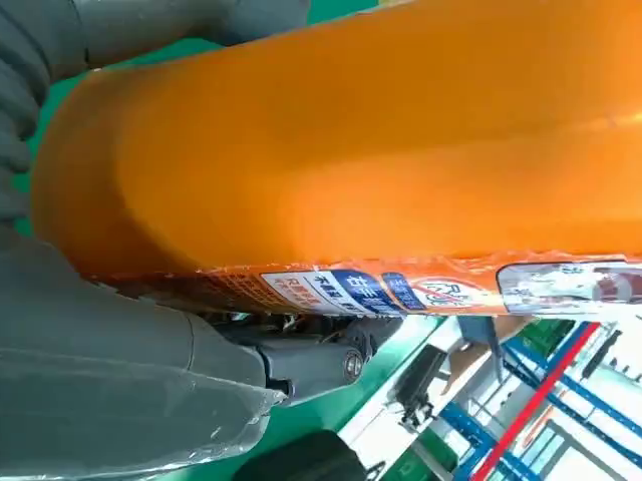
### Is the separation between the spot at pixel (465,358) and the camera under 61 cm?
no

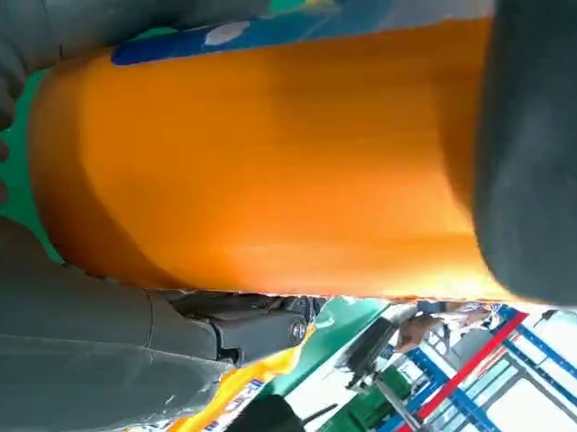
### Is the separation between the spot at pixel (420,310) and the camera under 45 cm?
no

